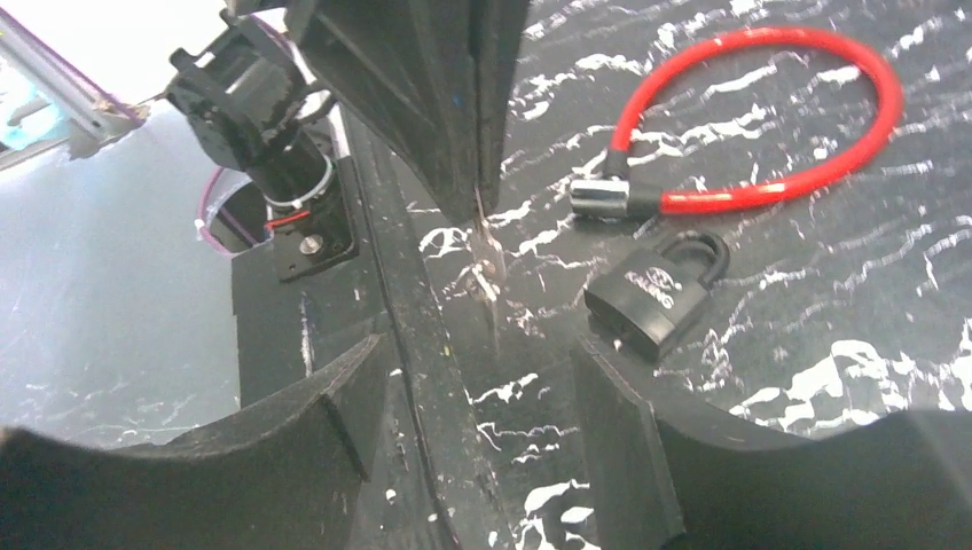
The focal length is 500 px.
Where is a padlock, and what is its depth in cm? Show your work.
Pixel: (645, 298)
Endpoints: (631, 255), (700, 313)
Apparent span = √((700 - 631)² + (313 - 255)²) = 90 px
Real span ≈ 5.2 cm
Distance from the camera = focal length · real span / apparent span = 500 · 5.2 / 90 = 28.9 cm
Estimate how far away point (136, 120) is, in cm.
61.4
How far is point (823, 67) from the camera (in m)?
0.375
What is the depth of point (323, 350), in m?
0.356
